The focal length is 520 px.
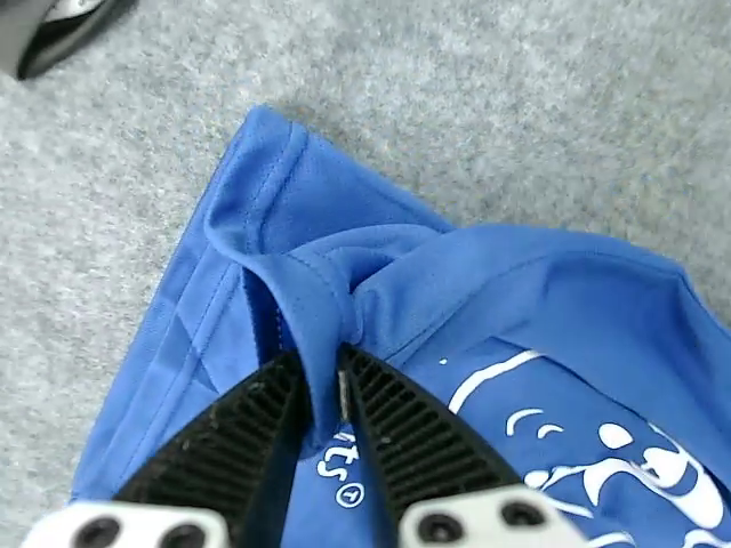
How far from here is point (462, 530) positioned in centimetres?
7.2

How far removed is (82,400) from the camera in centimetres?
23.7

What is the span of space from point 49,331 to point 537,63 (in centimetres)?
22.5

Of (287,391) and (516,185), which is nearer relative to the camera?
(287,391)

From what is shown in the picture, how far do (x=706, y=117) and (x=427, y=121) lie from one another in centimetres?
9.9

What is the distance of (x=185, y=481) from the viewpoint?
85 millimetres

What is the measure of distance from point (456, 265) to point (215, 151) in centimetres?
10.2

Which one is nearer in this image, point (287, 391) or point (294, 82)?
point (287, 391)

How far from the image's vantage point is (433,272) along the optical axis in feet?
0.55

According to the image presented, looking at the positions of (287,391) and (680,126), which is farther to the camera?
(680,126)

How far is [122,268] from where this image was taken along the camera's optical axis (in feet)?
0.71

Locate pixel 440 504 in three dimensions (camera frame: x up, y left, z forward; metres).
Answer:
(-0.034, -0.013, 0.075)

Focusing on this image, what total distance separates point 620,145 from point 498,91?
0.162ft

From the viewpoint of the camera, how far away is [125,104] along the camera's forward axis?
0.637 ft

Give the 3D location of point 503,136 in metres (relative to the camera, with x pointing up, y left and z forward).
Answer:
(0.049, -0.056, 0.195)

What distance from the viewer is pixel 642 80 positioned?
0.19 m

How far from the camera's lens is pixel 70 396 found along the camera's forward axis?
23.6cm

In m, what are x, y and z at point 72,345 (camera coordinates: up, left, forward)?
(-0.034, 0.122, 0.228)

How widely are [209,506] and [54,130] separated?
6.81 inches

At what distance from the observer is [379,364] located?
0.12m

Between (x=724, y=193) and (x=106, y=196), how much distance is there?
237 millimetres
